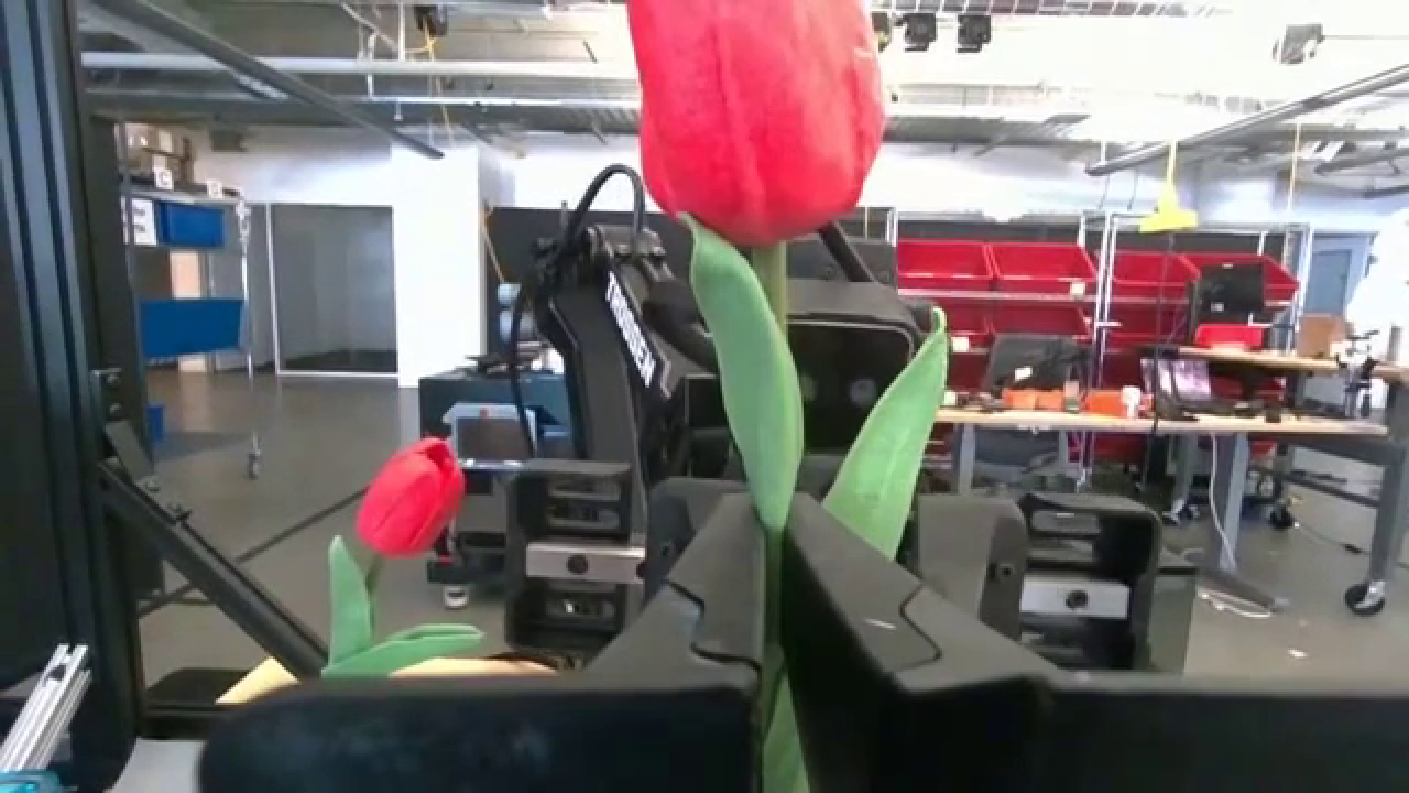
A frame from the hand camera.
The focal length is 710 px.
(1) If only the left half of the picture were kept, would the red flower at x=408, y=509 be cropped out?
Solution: No
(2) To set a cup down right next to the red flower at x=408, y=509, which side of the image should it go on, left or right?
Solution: Left
